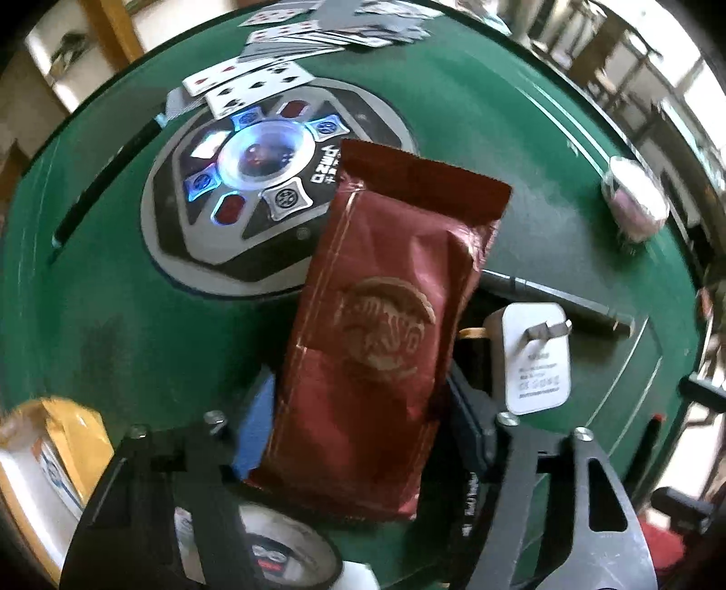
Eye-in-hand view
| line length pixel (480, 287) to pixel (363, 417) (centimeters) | 9.0 |
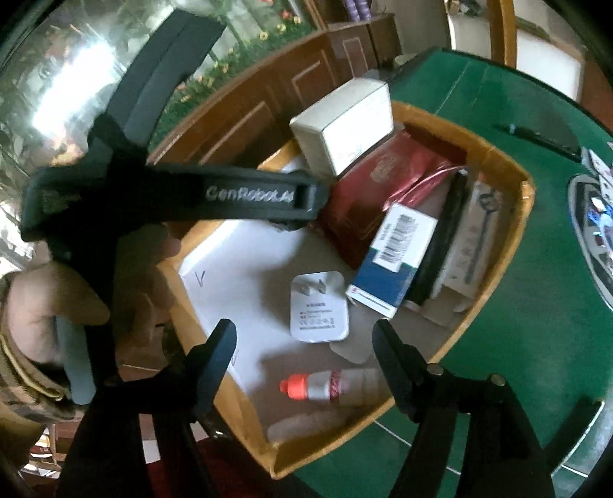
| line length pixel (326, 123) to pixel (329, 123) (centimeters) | 0.2 |
